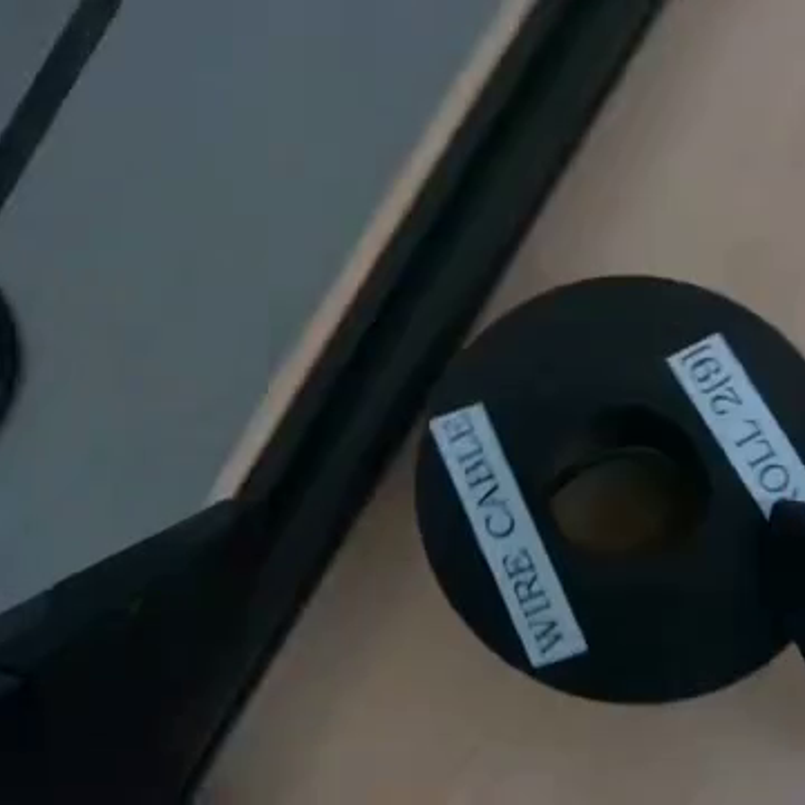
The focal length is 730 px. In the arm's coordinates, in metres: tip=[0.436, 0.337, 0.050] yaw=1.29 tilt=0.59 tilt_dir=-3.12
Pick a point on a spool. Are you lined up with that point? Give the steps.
Spool: at (629, 493)
Spot straight below the gripper: (521, 536)
Gap right in the picture ≈ 0.016 m
Gap up in the picture ≈ 0.008 m
Picture right, in the arm's axes = (cos(yaw), sin(yaw)) = (cos(1.29), sin(1.29)) = (0.277, 0.961)
Picture up, in the arm's axes = (-sin(yaw), cos(yaw)) = (-0.961, 0.277)
Move = gap right * picture right + gap up * picture up = 0.016 * (0.277, 0.961) + 0.008 * (-0.961, 0.277) = (-0.003, 0.018) m
New position = tip + move = (0.436, 0.337) + (-0.003, 0.018) = (0.433, 0.355) m
Distance to move = sqrt((-0.003)^2 + 0.018^2) = 0.018 m
Lined up (within 0.02 m)? 0.018 < 0.02, so yes
